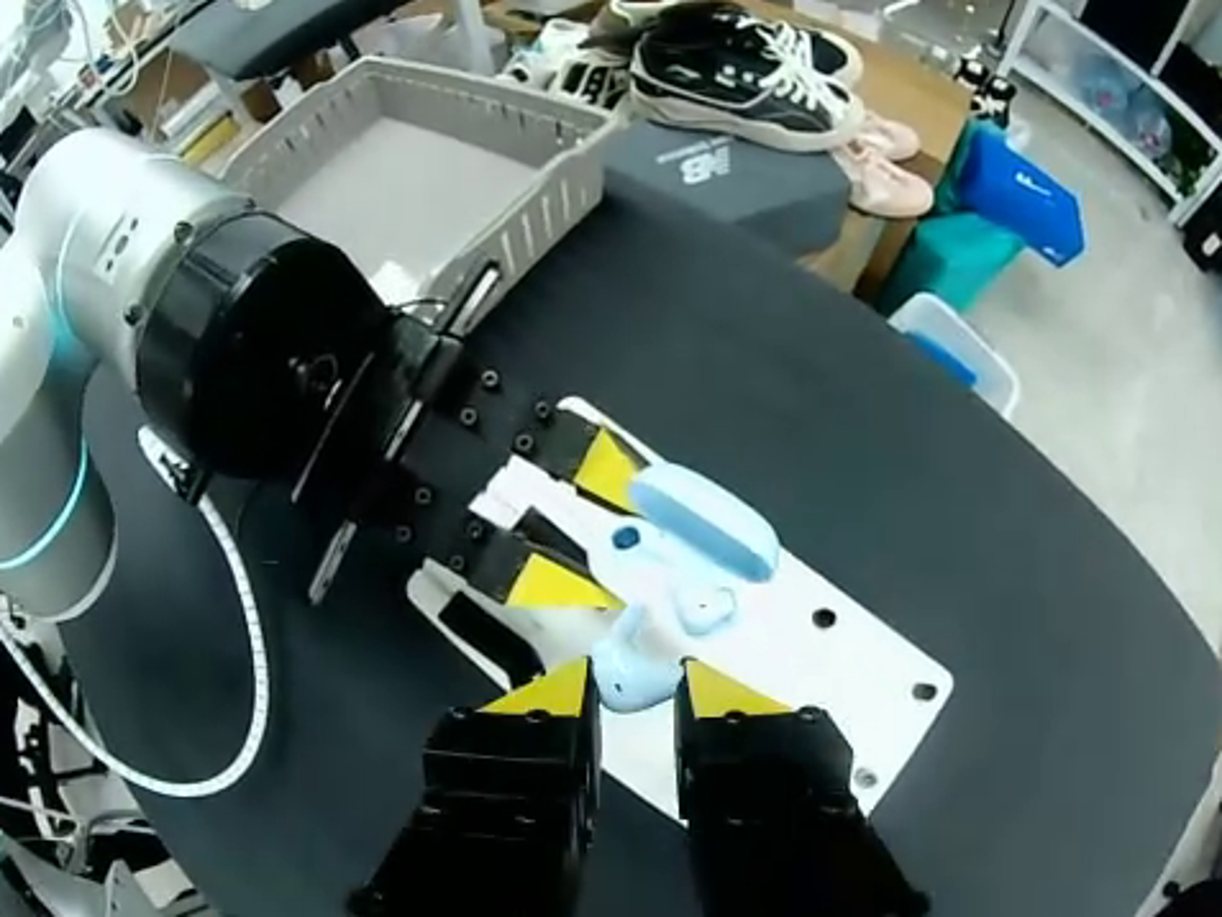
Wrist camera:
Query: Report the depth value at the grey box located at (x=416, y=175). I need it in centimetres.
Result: Roughly 42.2 cm.
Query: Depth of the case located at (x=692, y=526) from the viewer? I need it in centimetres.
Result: Roughly 14.7 cm.
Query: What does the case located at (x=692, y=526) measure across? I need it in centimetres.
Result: Roughly 1.9 cm.
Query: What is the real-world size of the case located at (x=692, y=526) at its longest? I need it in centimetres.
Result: Roughly 4.5 cm.
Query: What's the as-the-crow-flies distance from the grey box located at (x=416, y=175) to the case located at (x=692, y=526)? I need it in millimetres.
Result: Roughly 452 mm.
